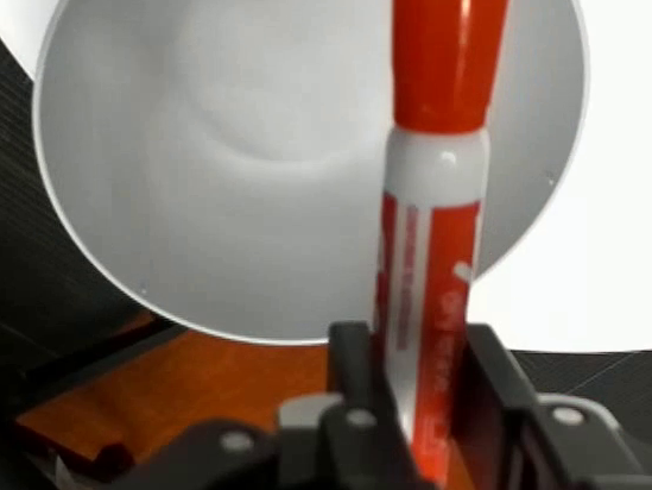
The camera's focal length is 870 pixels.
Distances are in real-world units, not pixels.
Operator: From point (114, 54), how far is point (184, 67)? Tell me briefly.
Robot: distance from point (114, 54) to point (184, 67) is roughly 0.033 meters
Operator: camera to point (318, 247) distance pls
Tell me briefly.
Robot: Point (318, 247) is at a depth of 0.352 meters.
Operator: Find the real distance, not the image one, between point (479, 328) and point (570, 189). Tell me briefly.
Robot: The estimated distance from point (570, 189) to point (479, 328) is 0.237 meters.
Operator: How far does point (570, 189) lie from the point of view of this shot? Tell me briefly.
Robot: Point (570, 189) is at a depth of 0.386 meters.
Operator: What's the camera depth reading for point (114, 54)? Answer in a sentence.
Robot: Seen from the camera, point (114, 54) lies at a depth of 0.300 meters.
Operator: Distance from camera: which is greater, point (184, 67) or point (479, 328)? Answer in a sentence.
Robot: Of point (184, 67) and point (479, 328), the more distant from the viewpoint is point (184, 67).
